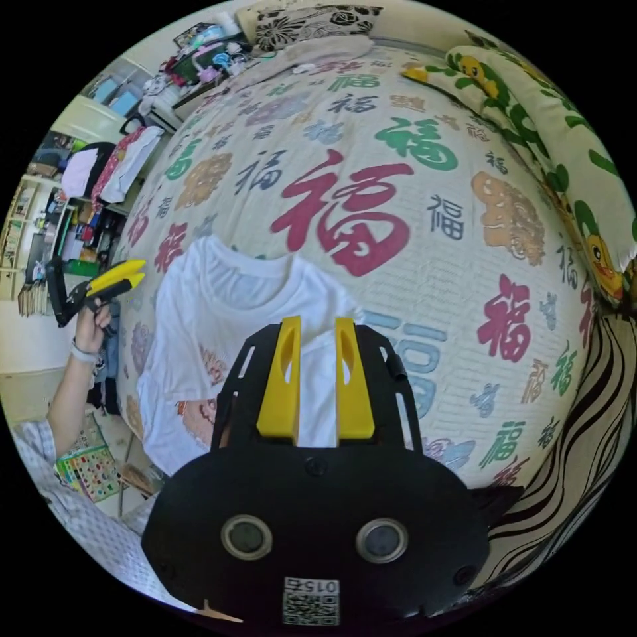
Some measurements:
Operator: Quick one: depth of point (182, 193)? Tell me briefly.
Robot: The z-distance from the camera to point (182, 193) is 0.294 m.
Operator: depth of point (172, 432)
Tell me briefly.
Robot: Looking through the camera, point (172, 432) is about 0.304 m away.
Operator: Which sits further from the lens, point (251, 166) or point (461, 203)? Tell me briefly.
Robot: Between point (461, 203) and point (251, 166), the more distant from the lens is point (251, 166).
